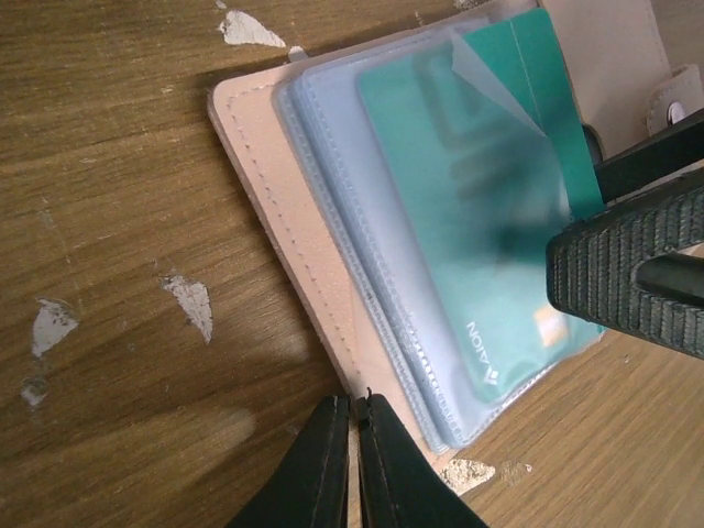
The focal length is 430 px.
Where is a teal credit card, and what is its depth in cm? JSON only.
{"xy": [473, 114], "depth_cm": 10.1}
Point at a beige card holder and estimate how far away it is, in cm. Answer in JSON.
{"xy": [624, 83], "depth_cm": 15.9}
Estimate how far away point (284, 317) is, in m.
0.10
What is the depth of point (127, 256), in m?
0.08
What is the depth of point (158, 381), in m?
0.08
